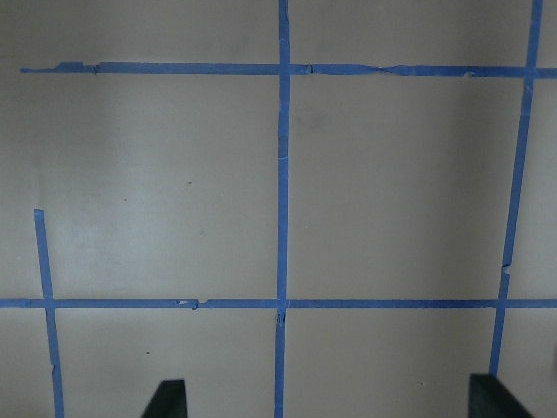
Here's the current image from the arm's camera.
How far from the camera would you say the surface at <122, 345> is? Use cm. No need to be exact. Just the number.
50
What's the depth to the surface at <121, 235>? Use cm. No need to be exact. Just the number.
48
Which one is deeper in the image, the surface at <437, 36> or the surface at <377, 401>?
surface at <377, 401>
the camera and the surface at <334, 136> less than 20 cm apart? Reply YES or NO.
NO
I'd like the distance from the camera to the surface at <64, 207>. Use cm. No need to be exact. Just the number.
47
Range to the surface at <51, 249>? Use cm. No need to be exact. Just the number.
48
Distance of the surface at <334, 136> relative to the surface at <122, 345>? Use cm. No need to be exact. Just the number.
32
